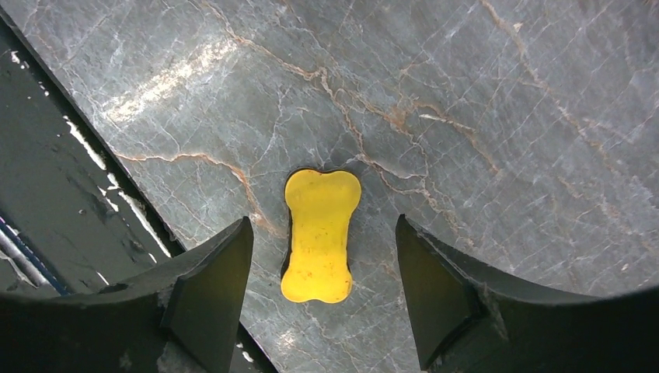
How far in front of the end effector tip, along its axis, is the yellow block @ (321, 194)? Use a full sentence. Ignoring sideways offset, the yellow block is ahead of the fingertips along the approach axis by 2.0 centimeters.
